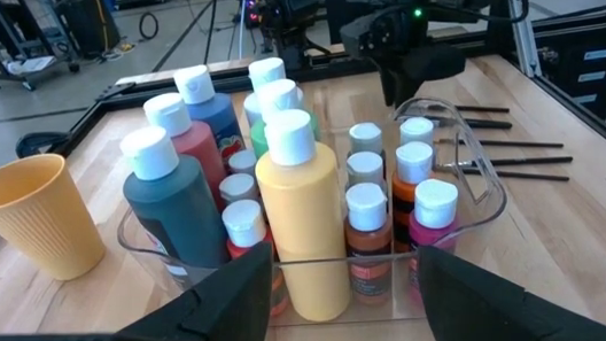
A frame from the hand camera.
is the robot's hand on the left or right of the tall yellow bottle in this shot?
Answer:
right
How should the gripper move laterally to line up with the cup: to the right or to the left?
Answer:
left
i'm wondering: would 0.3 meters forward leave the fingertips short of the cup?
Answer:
no
